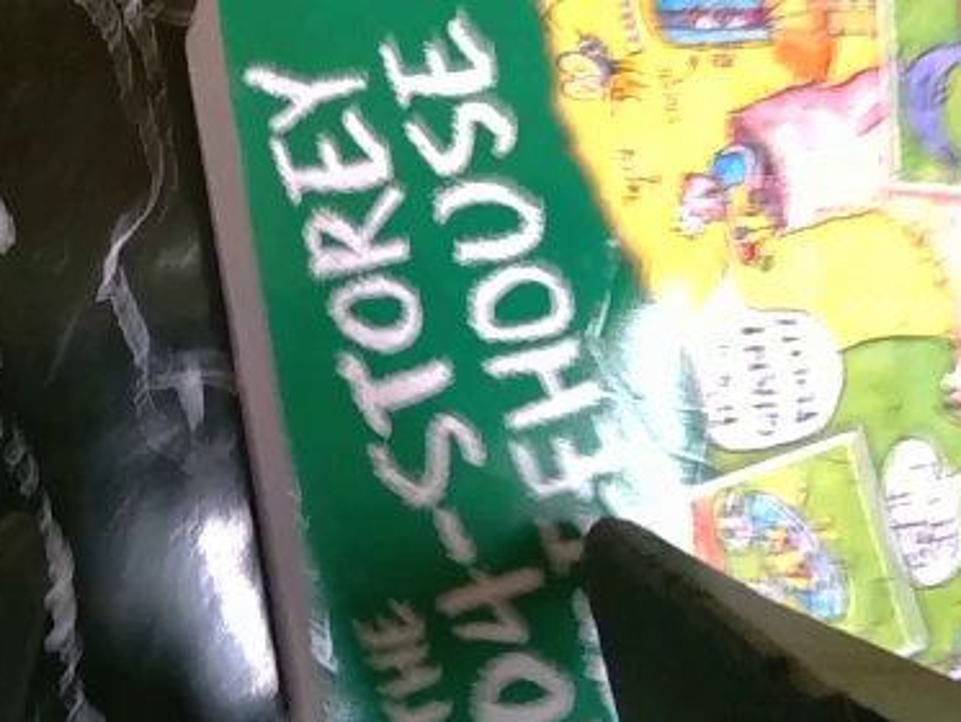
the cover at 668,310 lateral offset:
right: 54 millimeters
